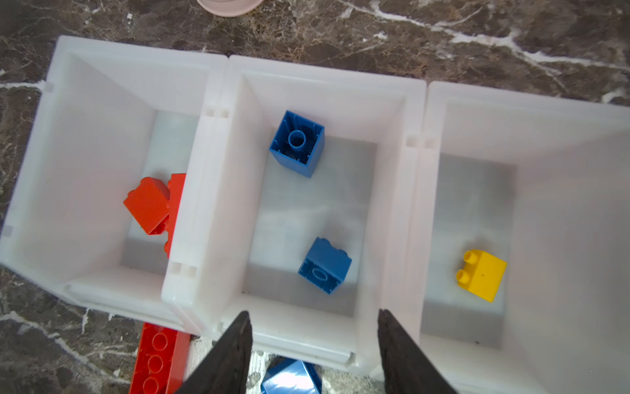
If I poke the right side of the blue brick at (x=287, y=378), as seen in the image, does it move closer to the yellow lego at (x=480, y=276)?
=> no
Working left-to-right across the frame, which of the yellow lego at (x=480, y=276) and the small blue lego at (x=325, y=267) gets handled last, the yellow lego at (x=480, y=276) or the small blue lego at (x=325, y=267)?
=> the yellow lego
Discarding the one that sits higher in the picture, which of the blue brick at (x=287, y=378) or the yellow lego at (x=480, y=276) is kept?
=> the blue brick
